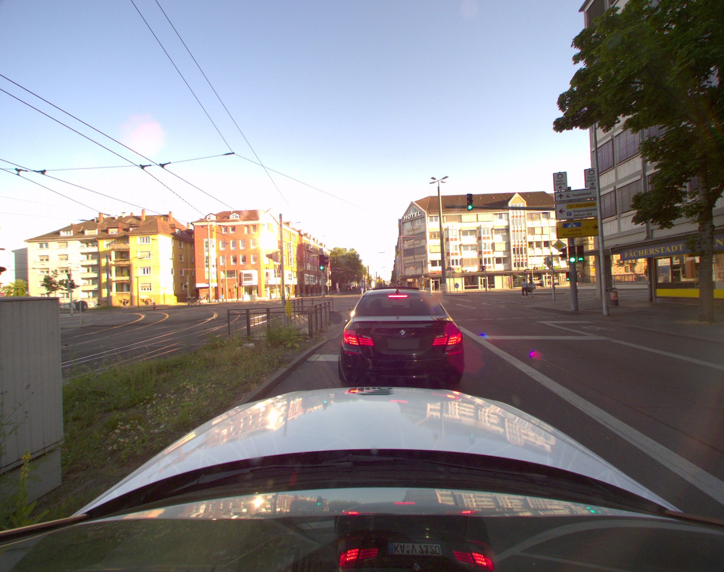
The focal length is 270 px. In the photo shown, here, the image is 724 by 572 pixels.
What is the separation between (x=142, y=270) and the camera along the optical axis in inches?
2241

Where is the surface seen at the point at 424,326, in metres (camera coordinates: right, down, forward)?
(0.75, 0.54, 3.54)

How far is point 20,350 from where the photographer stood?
5.90ft

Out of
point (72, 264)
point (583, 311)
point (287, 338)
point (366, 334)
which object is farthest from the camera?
point (72, 264)

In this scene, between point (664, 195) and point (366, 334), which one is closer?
point (366, 334)

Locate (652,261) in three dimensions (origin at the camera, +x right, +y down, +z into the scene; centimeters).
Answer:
(1505, -119, 1431)

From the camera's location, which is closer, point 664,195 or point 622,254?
point 664,195

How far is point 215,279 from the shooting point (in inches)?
2265

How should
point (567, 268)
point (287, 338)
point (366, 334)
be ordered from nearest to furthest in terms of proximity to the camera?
point (366, 334)
point (287, 338)
point (567, 268)

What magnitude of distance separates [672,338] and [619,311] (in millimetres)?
5866

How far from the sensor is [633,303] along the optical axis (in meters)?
14.2

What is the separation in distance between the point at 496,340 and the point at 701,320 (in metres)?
6.89

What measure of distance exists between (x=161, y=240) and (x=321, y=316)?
65.1 metres

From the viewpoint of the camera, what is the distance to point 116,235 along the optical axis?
59368mm

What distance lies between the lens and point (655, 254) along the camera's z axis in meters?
12.5

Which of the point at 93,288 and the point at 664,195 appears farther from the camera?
the point at 93,288

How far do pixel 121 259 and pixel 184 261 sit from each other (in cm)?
1126

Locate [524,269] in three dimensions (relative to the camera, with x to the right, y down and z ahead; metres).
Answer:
(32.02, -2.88, 55.06)

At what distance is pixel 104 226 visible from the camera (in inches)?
2492

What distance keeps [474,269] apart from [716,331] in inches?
2011

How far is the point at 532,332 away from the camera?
8.28 metres

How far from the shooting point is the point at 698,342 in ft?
21.3

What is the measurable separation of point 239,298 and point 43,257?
4487cm
